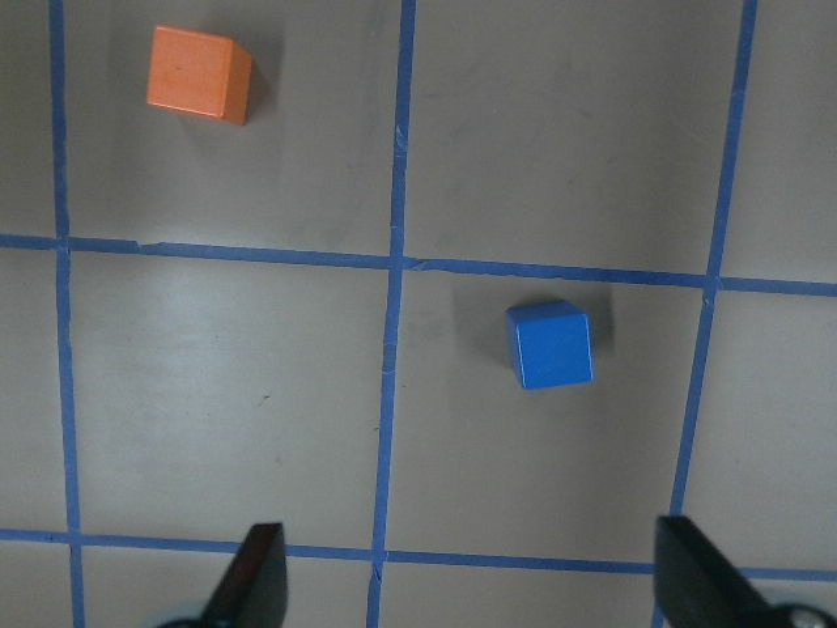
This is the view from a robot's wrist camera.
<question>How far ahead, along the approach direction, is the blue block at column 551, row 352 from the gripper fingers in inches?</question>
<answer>10.0</answer>
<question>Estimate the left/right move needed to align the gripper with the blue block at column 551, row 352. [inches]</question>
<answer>right: 3.0</answer>
